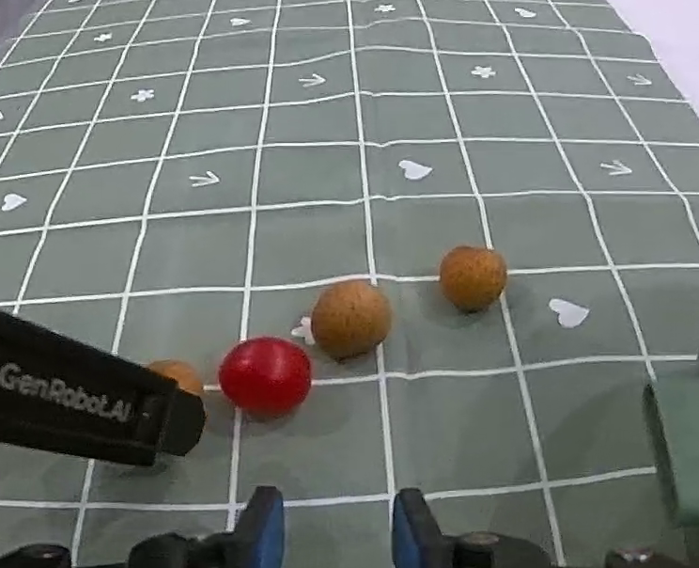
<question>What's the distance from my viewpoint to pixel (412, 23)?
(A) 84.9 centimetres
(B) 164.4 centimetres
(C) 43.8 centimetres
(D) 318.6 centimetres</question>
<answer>(C)</answer>
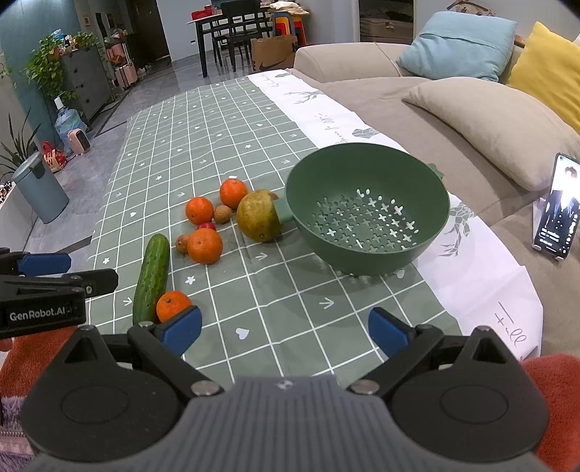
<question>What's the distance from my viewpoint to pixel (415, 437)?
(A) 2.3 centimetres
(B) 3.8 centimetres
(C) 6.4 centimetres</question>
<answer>(B)</answer>
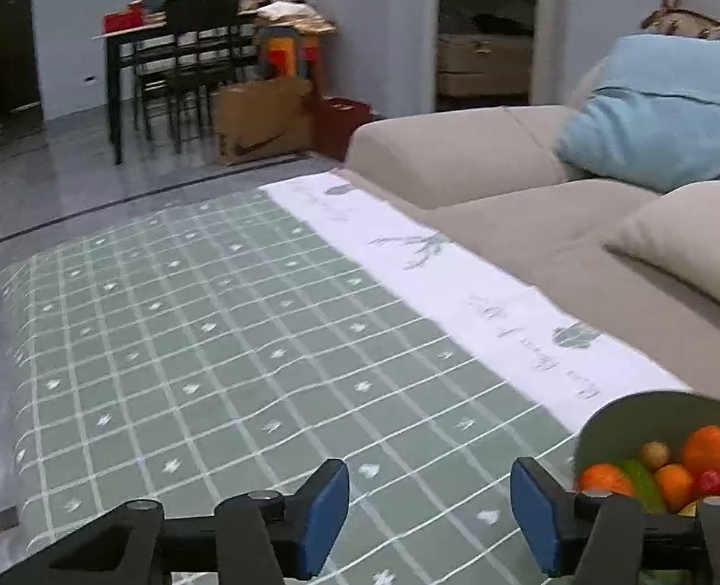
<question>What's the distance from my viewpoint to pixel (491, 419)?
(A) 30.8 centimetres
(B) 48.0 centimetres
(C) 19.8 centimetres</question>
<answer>(B)</answer>
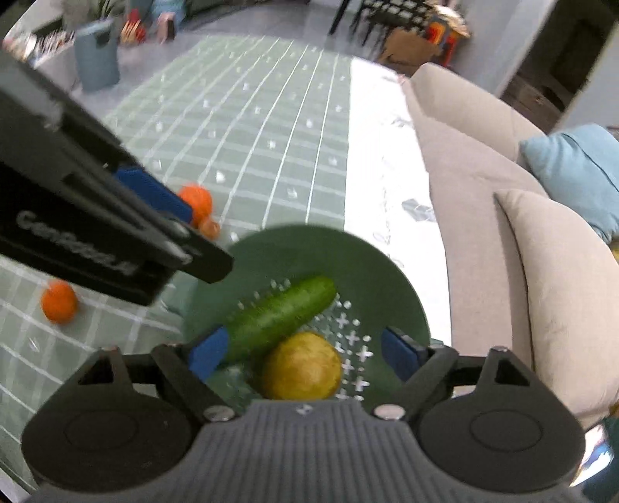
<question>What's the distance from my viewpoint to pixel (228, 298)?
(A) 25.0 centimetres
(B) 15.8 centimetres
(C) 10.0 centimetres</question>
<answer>(A)</answer>
